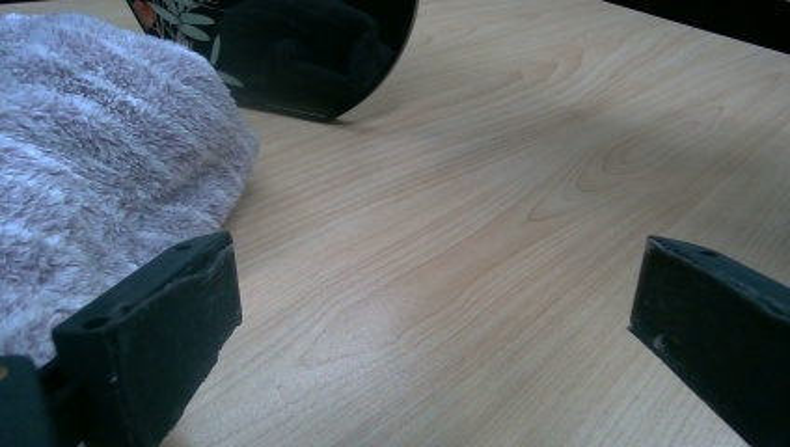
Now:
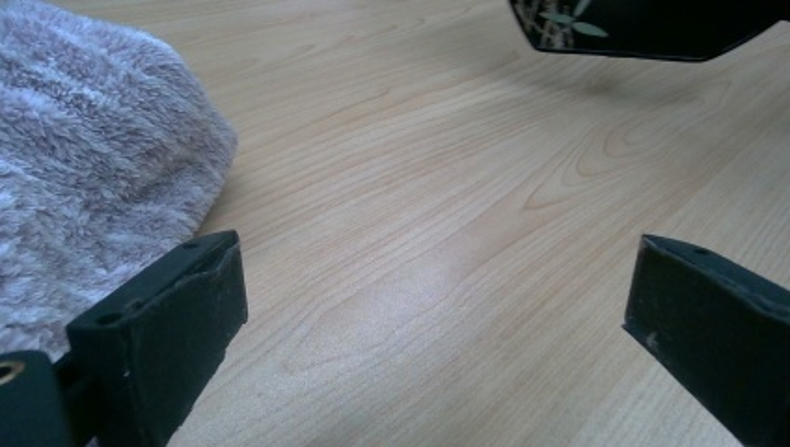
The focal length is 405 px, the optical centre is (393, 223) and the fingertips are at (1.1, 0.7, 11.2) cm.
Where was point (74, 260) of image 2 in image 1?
[111, 254]
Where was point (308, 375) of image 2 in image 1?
[324, 369]
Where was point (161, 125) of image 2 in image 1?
[194, 131]
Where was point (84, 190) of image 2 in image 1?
[122, 190]
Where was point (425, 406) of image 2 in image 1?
[435, 402]
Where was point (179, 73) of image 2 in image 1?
[213, 84]
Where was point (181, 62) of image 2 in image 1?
[215, 74]
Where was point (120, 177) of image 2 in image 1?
[154, 179]
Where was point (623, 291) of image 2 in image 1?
[621, 299]
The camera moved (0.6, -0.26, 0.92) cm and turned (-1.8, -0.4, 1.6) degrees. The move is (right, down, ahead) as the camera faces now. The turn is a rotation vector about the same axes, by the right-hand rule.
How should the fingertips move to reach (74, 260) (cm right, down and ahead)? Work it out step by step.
Match in image 1: (111, 254)
Lens distortion: small
With the camera's turn undone = (111, 254) rotated by (1.8, 0.4, -1.6) degrees = (117, 249)
Disparity in x = 117 - 74 = 43 px
Pixels from centre = 117 - 393 = -276 px
Depth = (focal length × move right - pixels from centre × move ahead) / disparity = (405 × 0.6 - (-276) × 0.92) / 43 = (243 - (-253.92)) / 43 = 496.92 / 43 = 11.6 cm
Right of the camera = (x - centre x) × depth / focal length = (74 - 393) × 11.6 / 405 = -9.1 cm
Down from the camera = (y - centre y) × depth / focal length = (260 - 223) × 11.6 / 405 = 1.1 cm
From the fingertips = (right, down, depth) - fingertips = (-9.1, 1.1, 11.6) - (1.1, 0.7, 11.2) = (-10.2, 0.4, 0.4) cm
If I closed now, would that point be between the fingertips? no
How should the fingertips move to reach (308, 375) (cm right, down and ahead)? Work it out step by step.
Match in image 1: (324, 369)
Lens distortion: small
With the camera's turn undone = (324, 369) rotated by (1.8, 0.4, -1.6) degrees = (332, 356)
Disparity in x = 332 - 308 = 24 px
Pixels from centre = 332 - 393 = -61 px
Depth = (focal length × move right - pixels from centre × move ahead) / disparity = (405 × 0.6 - (-61) × 0.92) / 24 = (243 - (-56.12)) / 24 = 299.12 / 24 = 12.5 cm
Right of the camera = (x - centre x) × depth / focal length = (308 - 393) × 12.5 / 405 = -2.6 cm
Down from the camera = (y - centre y) × depth / focal length = (375 - 223) × 12.5 / 405 = 4.7 cm
From the fingertips = (right, down, depth) - fingertips = (-2.6, 4.7, 12.5) - (1.1, 0.7, 11.2) = (-3.7, 4.0, 1.3) cm
If I closed now, would that point be between the fingertips? no
